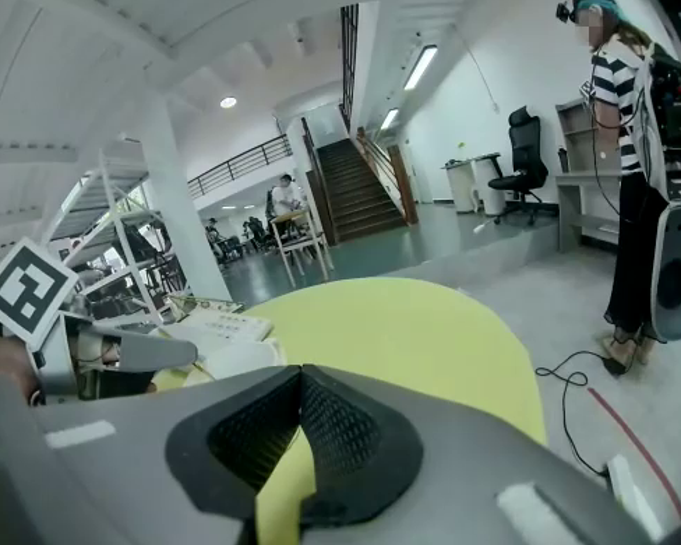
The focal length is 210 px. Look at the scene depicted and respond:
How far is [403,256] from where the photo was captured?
1962 mm

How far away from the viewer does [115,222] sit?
3.082 ft

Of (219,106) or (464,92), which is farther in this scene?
(219,106)

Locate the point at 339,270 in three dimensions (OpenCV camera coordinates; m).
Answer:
(-0.005, -0.020, 2.087)

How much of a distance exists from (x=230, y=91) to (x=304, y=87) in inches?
99.28

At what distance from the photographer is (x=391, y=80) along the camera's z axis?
107.80 inches

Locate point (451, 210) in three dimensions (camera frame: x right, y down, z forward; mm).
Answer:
(1829, -982, 3263)

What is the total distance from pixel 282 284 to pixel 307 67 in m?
7.08

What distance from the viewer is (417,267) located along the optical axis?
1702 millimetres

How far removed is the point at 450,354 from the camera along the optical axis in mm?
229

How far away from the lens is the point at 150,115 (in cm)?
110.1

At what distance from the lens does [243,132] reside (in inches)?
225.26

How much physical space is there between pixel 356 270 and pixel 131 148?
24.809 feet

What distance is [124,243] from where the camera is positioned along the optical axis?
1.00 m

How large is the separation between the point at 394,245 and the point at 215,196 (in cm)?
658.4

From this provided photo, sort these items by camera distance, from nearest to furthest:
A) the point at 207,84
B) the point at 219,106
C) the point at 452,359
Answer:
1. the point at 452,359
2. the point at 207,84
3. the point at 219,106

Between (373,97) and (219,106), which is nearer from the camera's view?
(373,97)

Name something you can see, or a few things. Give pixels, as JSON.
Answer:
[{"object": "striped shirt", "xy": [625, 111]}]
